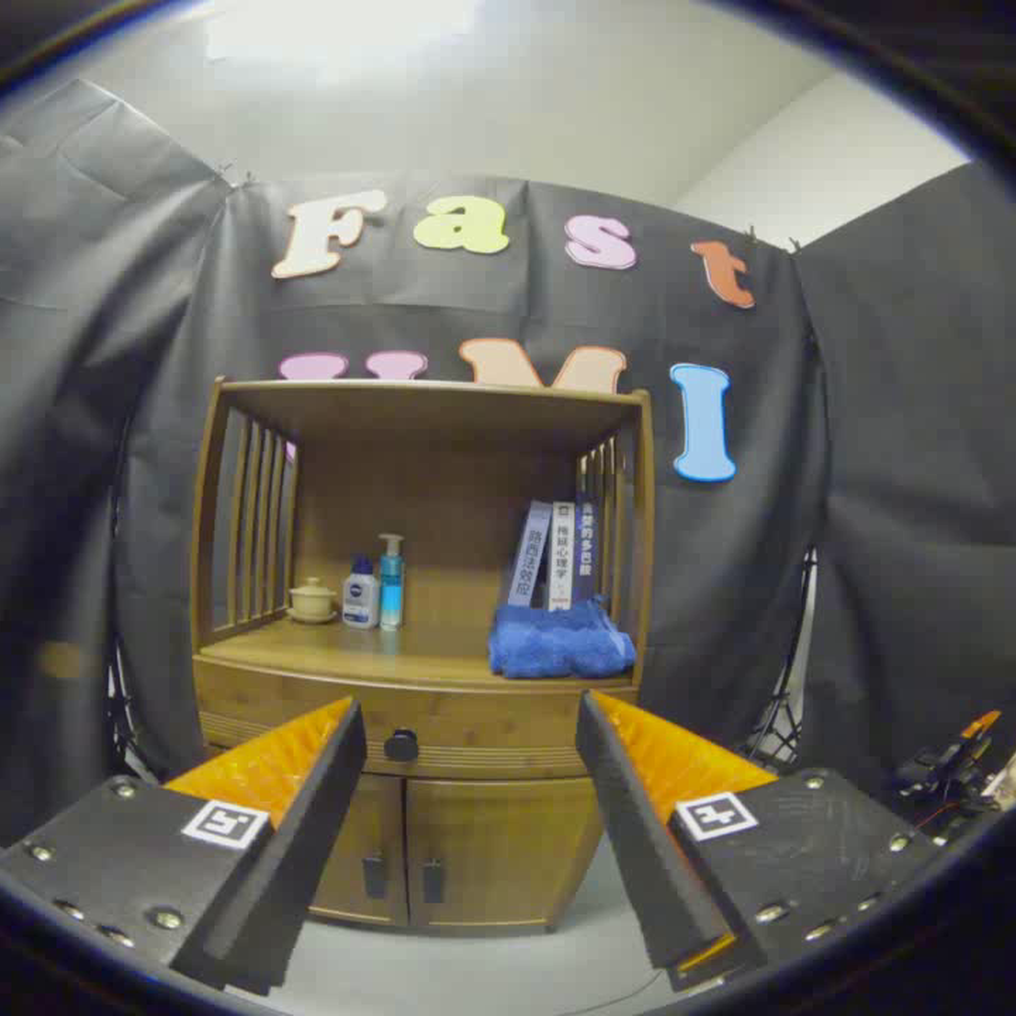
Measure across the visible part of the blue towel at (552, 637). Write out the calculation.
True size ≈ 16.7 cm
Opposite edges: (488, 639), (628, 636)
Apparent size = sqrt((628 - 488)^2 + (639 - 636)^2) = 140 px
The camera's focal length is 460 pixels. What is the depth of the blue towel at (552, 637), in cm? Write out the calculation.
Depth = focal length * true size / apparent size = 460 * 16.7 / 140 = 54.9 cm
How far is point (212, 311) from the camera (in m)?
0.778
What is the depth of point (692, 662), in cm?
95.9
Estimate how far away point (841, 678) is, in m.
0.880
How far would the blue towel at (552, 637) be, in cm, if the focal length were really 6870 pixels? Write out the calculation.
Depth = focal length * true size / apparent size = 6870 * 16.7 / 140 = 819.5 cm
